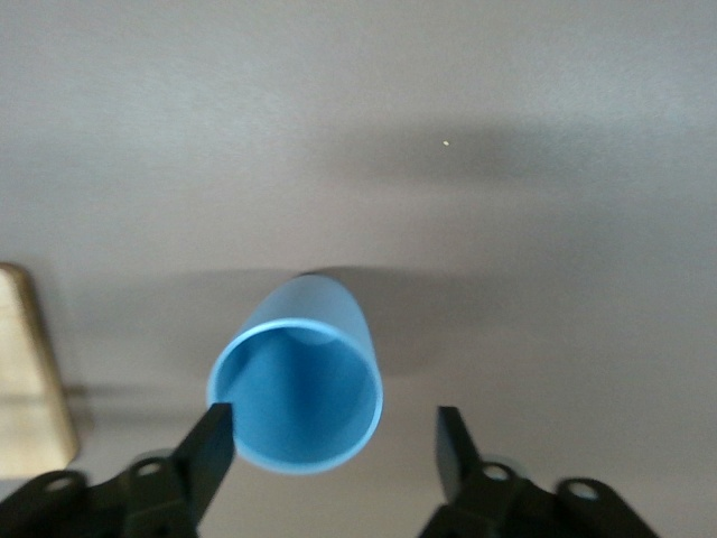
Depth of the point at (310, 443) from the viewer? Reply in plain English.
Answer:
The point at (310, 443) has a depth from the camera of 22.1 cm.
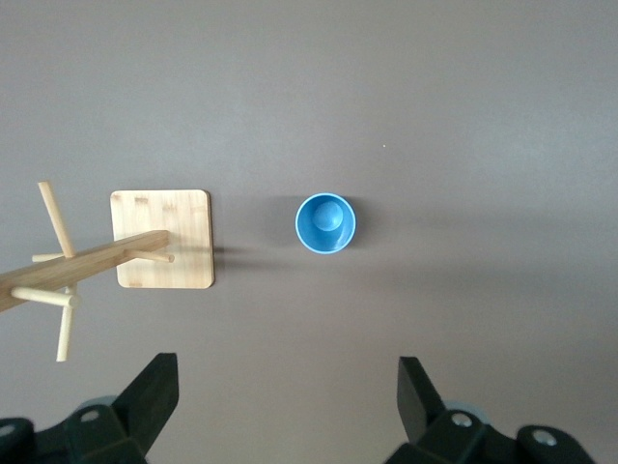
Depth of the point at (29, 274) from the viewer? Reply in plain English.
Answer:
The point at (29, 274) has a depth from the camera of 32.7 cm.
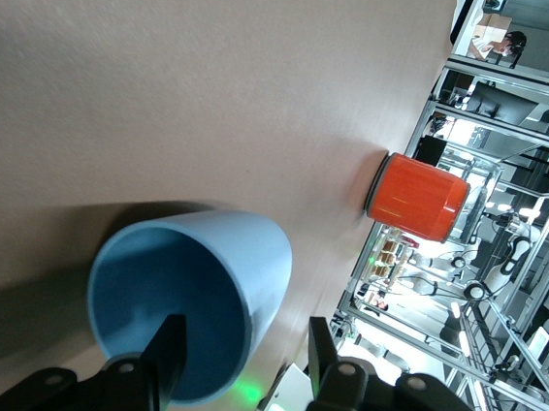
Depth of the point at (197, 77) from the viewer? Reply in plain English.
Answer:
The point at (197, 77) has a depth from the camera of 17.6 cm.
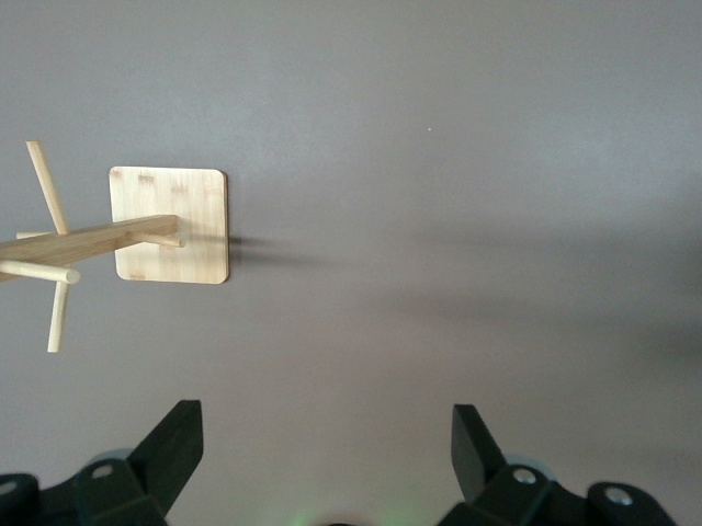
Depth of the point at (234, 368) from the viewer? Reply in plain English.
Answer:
The point at (234, 368) has a depth from the camera of 64.3 cm.
